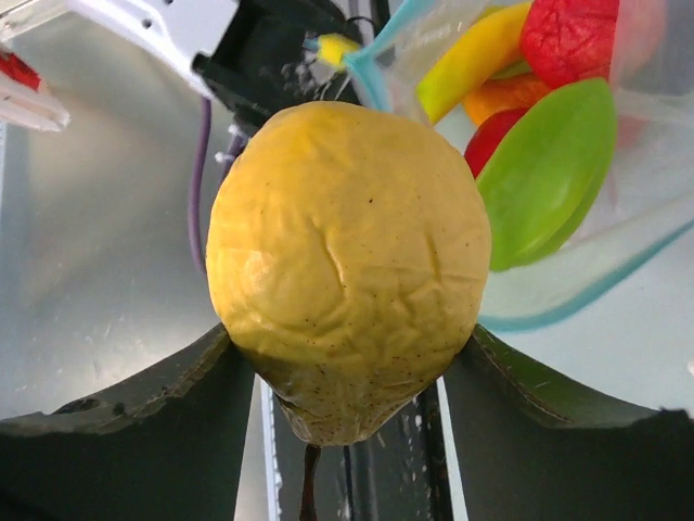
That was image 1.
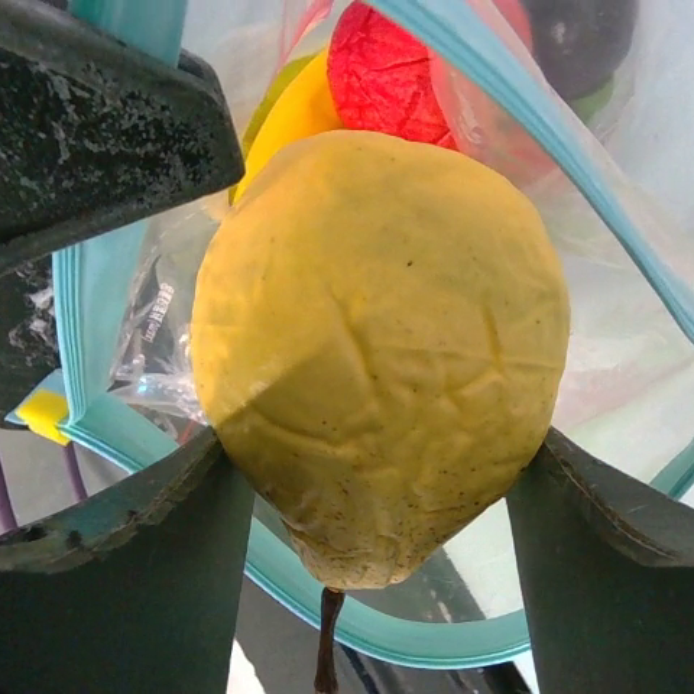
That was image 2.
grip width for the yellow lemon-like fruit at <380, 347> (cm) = 6.7
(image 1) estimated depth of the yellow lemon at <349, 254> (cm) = 9.1
